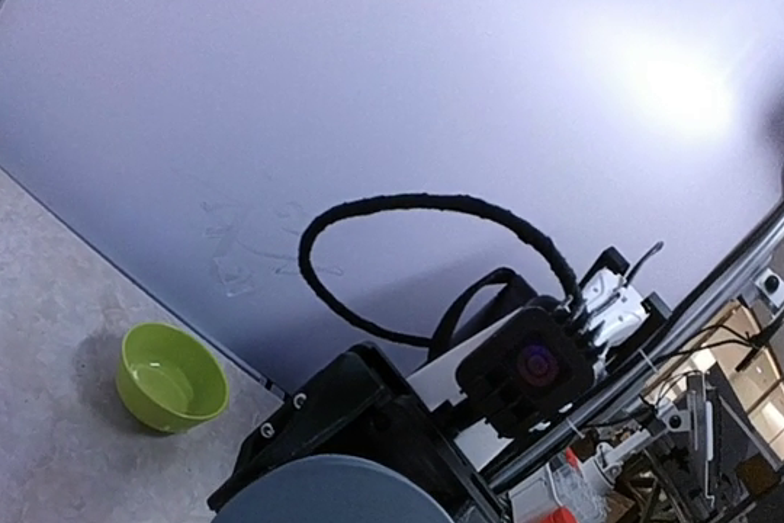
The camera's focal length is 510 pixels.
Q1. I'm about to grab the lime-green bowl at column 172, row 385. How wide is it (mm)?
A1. 109

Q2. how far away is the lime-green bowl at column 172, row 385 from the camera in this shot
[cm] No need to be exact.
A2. 49

